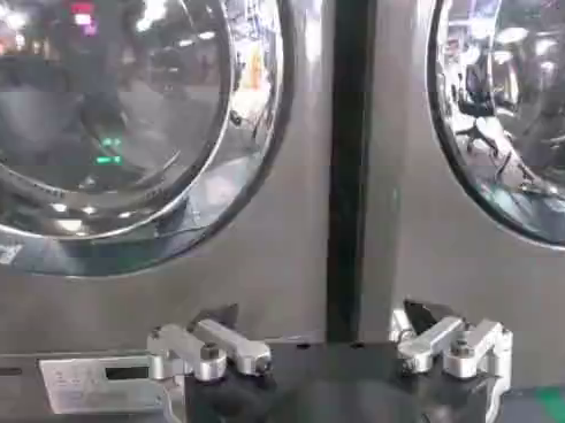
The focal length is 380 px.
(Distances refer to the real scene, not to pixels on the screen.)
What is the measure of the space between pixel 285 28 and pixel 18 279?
54.6cm

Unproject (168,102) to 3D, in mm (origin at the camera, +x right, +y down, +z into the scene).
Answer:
(-155, -149, 525)

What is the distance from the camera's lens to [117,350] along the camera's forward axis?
2.049ft

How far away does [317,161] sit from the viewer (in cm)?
55.9

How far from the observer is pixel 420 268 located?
59.8cm

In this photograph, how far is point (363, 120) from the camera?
53.8 cm

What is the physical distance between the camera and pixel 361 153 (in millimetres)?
552

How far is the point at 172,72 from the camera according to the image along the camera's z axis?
0.514 metres

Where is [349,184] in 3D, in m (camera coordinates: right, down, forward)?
(0.102, -0.041, 0.569)

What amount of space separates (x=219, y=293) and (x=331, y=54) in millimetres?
398

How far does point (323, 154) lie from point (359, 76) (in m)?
0.119

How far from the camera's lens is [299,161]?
55.8 centimetres

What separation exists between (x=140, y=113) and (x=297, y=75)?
221 mm

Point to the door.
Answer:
(106, 116)

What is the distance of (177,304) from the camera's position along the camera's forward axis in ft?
2.003
